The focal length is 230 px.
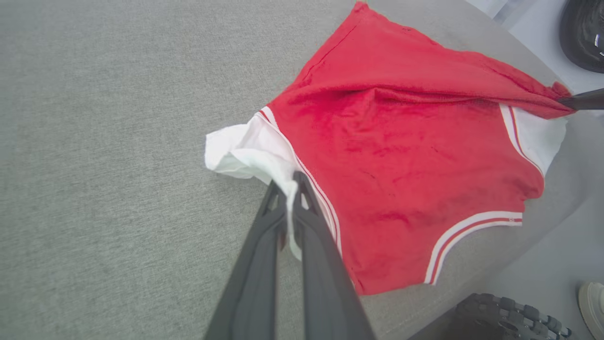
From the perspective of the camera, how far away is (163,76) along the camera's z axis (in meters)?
0.223

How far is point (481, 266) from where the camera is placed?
0.697 feet

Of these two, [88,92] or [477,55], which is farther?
[477,55]

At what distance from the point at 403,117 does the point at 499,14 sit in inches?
44.66

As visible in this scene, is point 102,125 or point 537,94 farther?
point 537,94

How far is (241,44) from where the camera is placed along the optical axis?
26.7 cm

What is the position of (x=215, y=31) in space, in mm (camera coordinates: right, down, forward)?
(-102, -157, 272)

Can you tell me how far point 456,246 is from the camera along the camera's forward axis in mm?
212

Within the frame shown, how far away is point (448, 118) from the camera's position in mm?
269

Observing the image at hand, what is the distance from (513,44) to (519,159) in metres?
0.357

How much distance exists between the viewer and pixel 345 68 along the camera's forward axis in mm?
265

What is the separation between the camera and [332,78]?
0.835ft

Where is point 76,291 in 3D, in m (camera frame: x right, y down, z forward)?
(-0.143, 0.082, 0.138)

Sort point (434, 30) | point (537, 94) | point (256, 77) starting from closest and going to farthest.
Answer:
point (256, 77) → point (537, 94) → point (434, 30)

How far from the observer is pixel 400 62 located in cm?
28.2

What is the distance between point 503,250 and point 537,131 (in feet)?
0.636

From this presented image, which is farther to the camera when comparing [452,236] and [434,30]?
[434,30]

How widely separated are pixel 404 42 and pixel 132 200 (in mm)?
352

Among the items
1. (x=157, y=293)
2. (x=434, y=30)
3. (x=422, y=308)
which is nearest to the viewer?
(x=157, y=293)

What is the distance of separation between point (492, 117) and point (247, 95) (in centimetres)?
30.5

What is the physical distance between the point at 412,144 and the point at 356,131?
64 millimetres

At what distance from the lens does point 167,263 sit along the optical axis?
0.513 feet

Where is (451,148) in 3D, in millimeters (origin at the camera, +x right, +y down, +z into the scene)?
(165, -16, 249)
